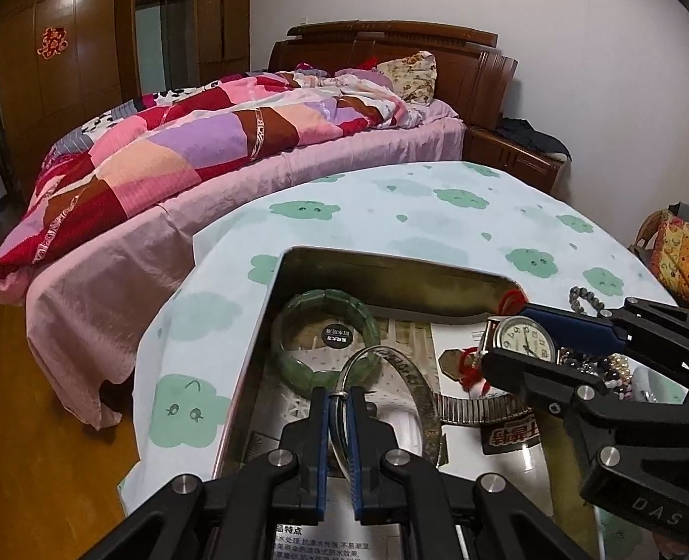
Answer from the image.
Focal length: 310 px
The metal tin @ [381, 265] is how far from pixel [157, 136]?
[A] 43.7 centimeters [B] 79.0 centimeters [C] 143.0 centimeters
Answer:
[B] 79.0 centimeters
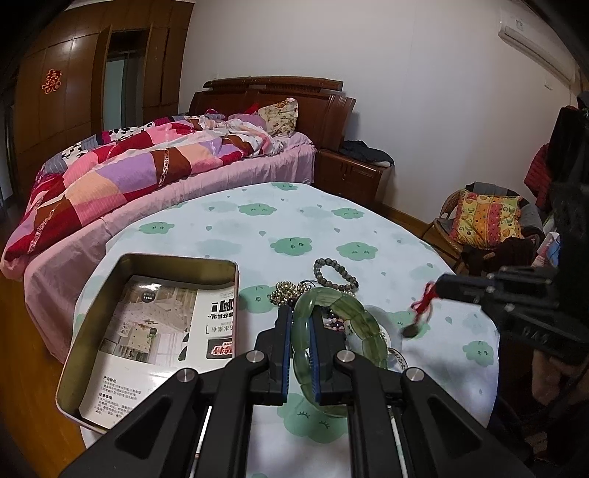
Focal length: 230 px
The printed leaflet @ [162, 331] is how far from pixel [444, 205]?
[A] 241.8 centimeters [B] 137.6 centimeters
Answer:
[B] 137.6 centimeters
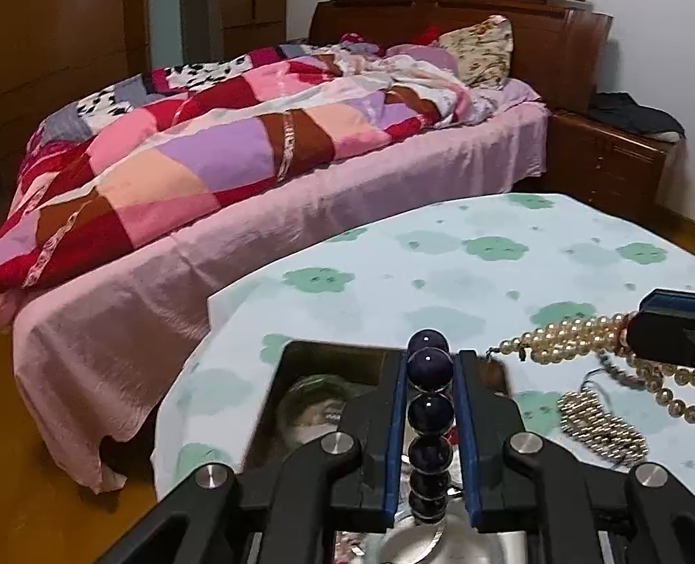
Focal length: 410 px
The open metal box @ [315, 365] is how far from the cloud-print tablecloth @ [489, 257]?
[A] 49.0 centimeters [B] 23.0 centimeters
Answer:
[B] 23.0 centimeters
